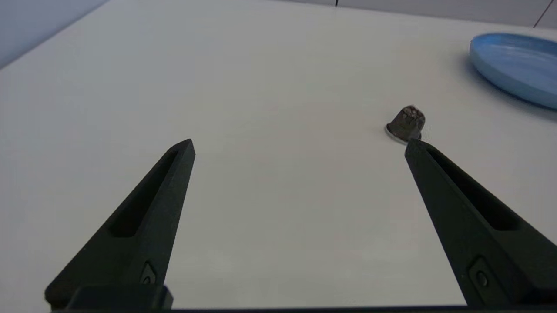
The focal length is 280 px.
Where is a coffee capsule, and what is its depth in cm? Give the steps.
Location: (407, 124)
Edge pixels: (395, 139), (422, 113)
Size in pixels = sqrt((422 - 395)^2 + (139 - 113)^2) = 37 px
Actual size ≈ 3.4 cm
Depth = focal length * actual size / size in pixels = 280 * 3.4 / 37 = 25.7 cm
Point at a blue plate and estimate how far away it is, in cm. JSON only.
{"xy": [518, 65], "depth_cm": 41.9}
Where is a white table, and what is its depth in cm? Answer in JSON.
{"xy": [269, 78], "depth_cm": 34.3}
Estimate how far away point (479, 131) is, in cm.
29.9
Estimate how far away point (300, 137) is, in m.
0.27
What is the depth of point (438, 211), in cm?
9.5
